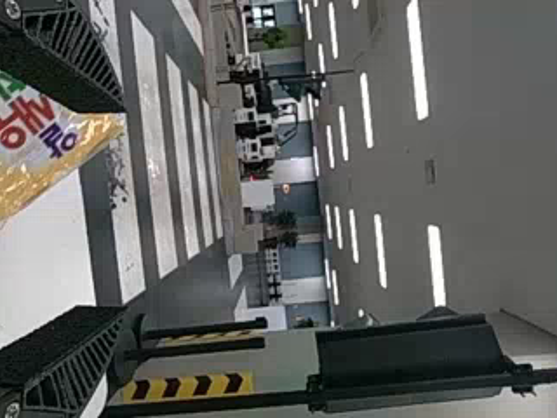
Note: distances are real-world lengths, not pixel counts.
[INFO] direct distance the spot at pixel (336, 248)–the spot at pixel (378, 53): 7.34 metres.
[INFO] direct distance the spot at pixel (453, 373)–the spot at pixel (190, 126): 4.16 metres.
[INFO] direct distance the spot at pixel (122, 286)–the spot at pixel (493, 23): 3.16 metres.
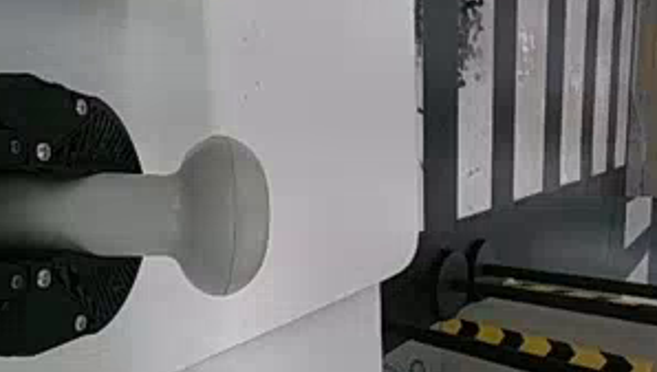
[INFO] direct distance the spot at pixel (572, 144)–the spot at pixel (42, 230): 4.11 metres.
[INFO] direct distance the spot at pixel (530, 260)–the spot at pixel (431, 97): 1.65 metres.
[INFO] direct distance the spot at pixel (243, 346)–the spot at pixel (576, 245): 4.29 metres.
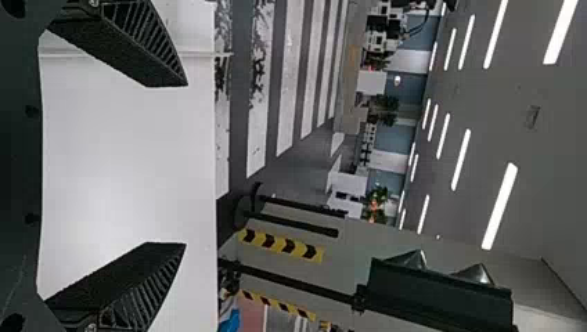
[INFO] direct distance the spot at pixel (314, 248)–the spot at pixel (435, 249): 1.13 metres.
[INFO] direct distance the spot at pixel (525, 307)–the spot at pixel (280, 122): 2.62 metres.
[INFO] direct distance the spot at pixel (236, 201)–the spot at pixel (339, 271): 1.06 metres.
